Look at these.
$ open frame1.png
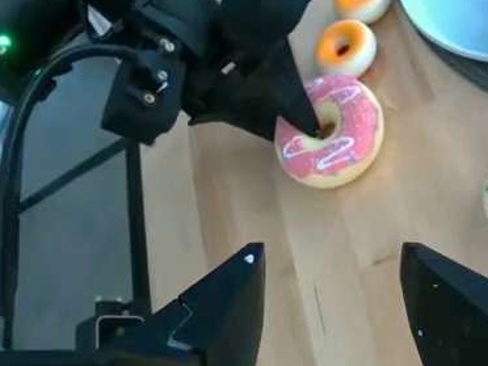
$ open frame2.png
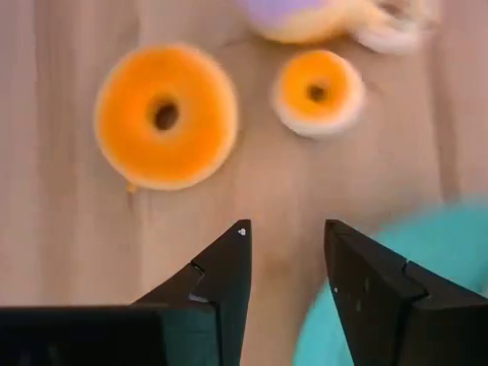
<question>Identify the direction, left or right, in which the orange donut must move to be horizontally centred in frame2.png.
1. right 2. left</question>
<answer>1</answer>
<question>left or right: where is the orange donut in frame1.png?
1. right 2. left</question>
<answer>1</answer>
